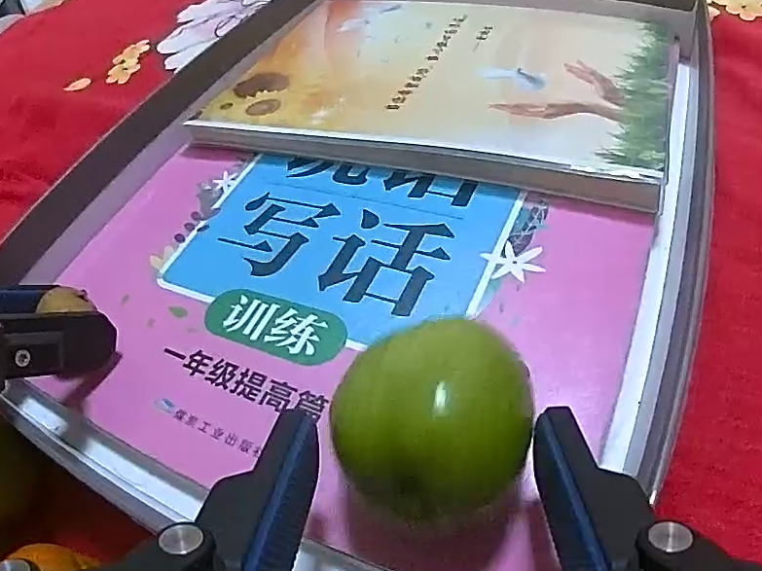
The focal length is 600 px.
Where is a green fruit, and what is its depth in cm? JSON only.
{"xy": [434, 411], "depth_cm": 9.9}
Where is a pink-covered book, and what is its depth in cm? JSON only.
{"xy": [244, 279], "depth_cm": 19.6}
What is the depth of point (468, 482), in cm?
9.8
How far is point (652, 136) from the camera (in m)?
0.207
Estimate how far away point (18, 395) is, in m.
0.171
